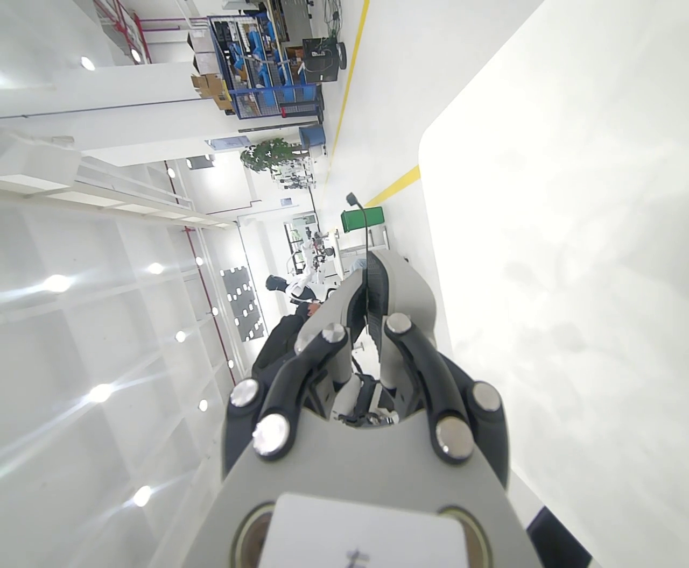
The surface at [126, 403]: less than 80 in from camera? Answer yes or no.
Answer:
no
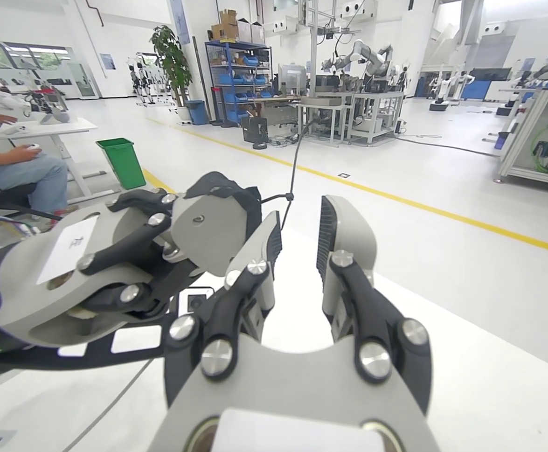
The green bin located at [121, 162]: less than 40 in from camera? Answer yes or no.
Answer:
no
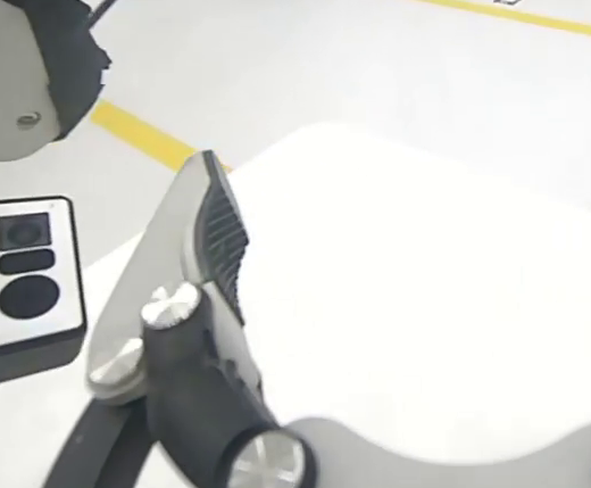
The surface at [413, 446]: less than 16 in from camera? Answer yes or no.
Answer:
yes
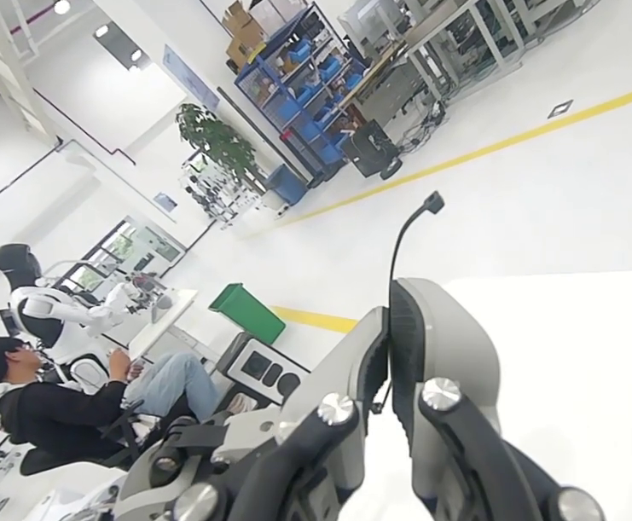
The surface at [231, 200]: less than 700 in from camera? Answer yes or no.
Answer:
yes
